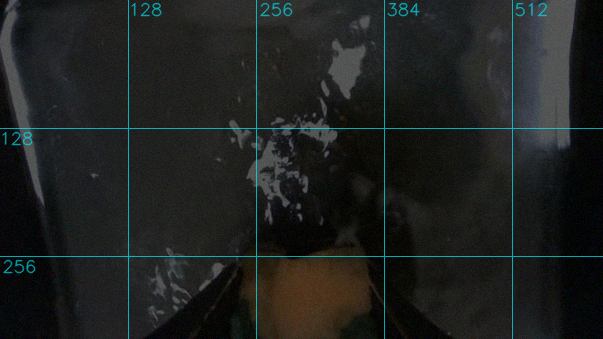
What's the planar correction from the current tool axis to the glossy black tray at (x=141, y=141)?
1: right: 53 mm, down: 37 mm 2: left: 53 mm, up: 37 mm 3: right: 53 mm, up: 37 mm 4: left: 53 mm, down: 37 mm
2
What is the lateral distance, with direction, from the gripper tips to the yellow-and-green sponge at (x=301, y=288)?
Right: 1 mm
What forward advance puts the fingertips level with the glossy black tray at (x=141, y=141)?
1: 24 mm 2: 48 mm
1
